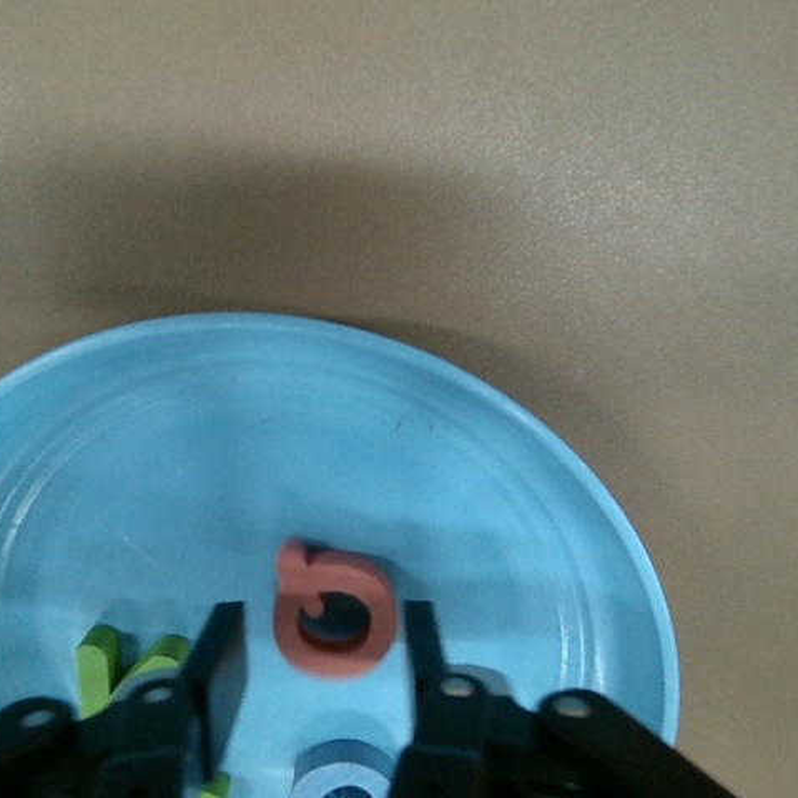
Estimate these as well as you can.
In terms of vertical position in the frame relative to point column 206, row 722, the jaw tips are further up.
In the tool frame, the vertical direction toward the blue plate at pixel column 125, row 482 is up.
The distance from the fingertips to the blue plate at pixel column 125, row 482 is 2.5 in.
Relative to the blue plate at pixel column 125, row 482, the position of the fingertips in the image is lower.
